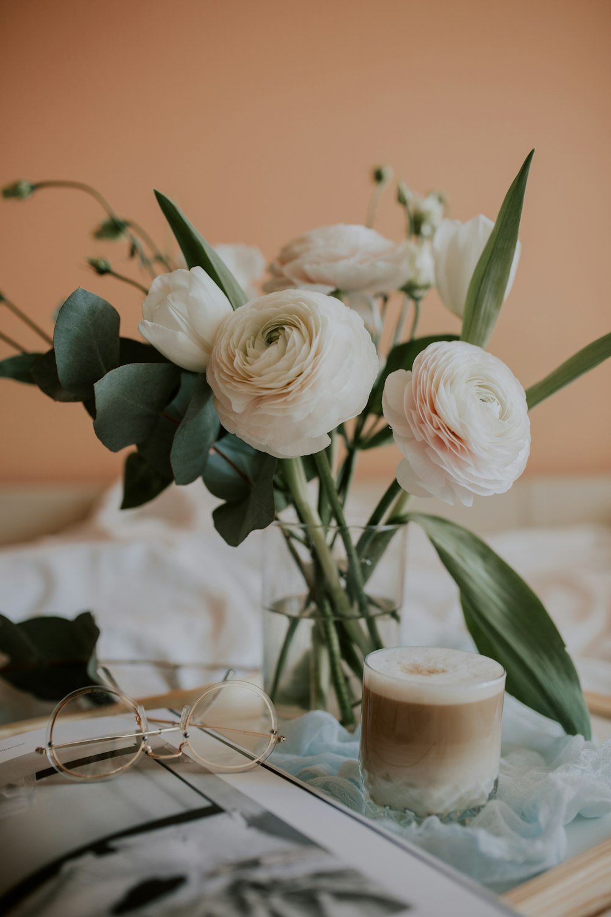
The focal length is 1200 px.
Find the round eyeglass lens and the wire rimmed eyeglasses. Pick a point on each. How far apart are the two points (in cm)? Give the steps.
Round eyeglass lens: at (95, 733), depth ≈ 67.1 cm
Wire rimmed eyeglasses: at (135, 733), depth ≈ 64.2 cm
Difference in the image plane ≈ 2.8 cm
Depth difference = 67.1 - 64.2 = 2.9 cm
Distance = sqrt(difference in the image plane^2 + depth difference^2) = sqrt(2.8^2 + 2.9^2) = 4.0 cm
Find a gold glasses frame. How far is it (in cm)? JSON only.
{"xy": [162, 730], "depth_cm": 65.3}
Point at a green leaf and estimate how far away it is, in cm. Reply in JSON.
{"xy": [509, 625], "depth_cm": 70.6}
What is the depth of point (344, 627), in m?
0.73
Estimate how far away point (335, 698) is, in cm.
74.1
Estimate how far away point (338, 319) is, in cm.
60.5
